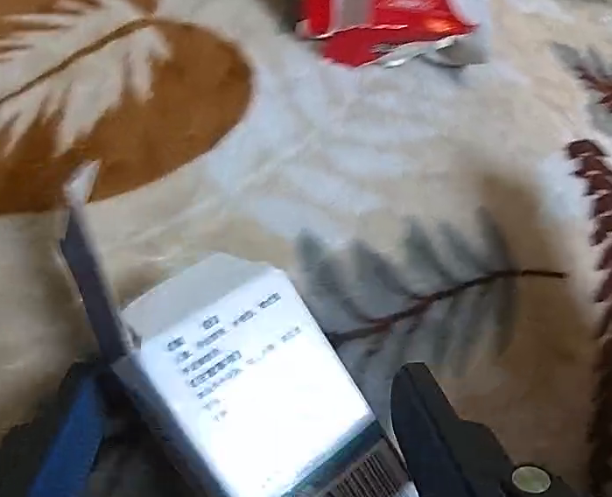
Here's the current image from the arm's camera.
Estimate how far from the lens the spot at pixel column 121, row 43 is. Answer in centimetres. Roughly is fine. Format: JSON Answer: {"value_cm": 17}
Tell me the distance from the viewpoint to the spot at pixel column 155, row 485. Answer in centimetres. Roughly is fine. Format: JSON Answer: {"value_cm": 12}
Where along the depth axis is the spot at pixel column 140, row 396, counting from the camera (centimetres)? Roughly is fine. Format: JSON Answer: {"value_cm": 10}
What distance is the spot at pixel column 545, row 388 from the camera at (centimetres)? Roughly is fine. Format: JSON Answer: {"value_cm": 18}
Is the spot at pixel column 412, row 273 nearer than 33cm to the camera or not? Format: JSON Answer: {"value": true}
the depth at the spot at pixel column 572, row 224 (centimetres)? Roughly is fine. Format: JSON Answer: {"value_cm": 24}
